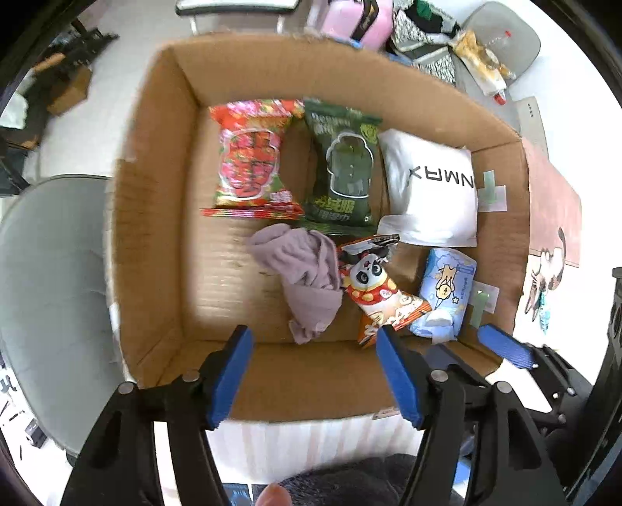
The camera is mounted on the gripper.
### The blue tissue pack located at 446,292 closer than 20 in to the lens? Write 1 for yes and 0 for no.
1

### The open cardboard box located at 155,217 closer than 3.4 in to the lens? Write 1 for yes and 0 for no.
0

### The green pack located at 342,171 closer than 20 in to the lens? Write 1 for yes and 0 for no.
1

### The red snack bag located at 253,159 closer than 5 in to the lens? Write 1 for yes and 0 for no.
0

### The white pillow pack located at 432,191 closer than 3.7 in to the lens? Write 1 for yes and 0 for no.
0

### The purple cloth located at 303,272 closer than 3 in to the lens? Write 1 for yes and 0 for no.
0

